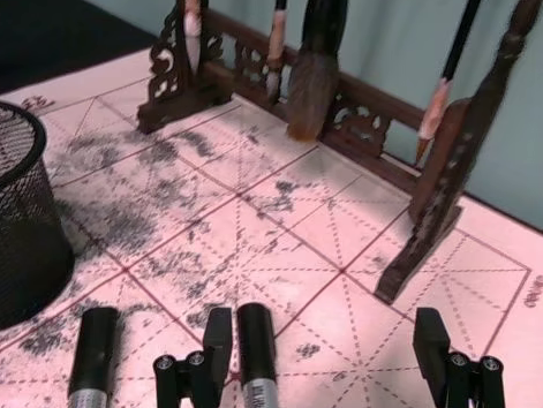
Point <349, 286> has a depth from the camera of 0.298 m.
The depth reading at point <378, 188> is 0.371 m.
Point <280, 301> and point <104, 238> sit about 0.126 m from each other.
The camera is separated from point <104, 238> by 0.314 m.
